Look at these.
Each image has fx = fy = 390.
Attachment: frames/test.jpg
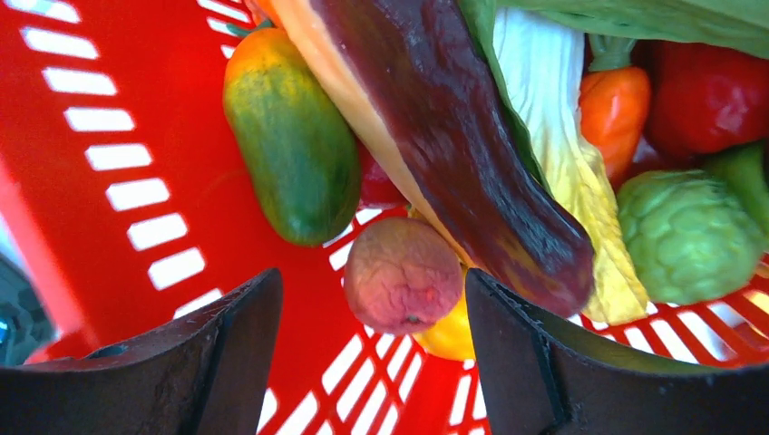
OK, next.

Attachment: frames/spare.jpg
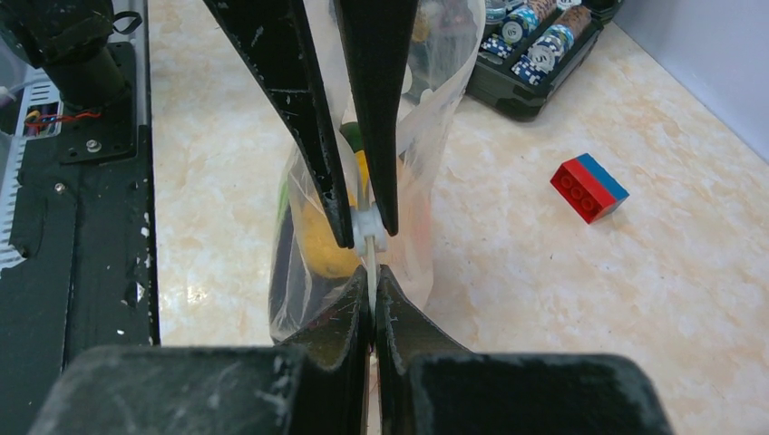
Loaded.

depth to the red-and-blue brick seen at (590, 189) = 398 mm.
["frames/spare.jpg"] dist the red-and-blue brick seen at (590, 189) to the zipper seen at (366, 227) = 359 mm.
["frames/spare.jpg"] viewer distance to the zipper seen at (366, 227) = 113 mm.
